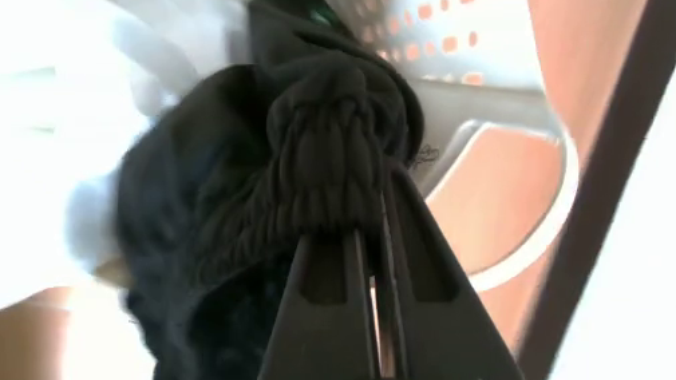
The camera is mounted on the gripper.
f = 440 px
1. Let me know the depth of point <659, 264>.
about 58.7cm
2. Taking depth into account, what's the distance between point <593, 28> and point <544, 31>?
about 8.2cm
3. So how far away from us is point <600, 23> in this picture?
about 65.8cm
4. How far are point <93, 262> and point <600, 23> from each other?
about 74.2cm
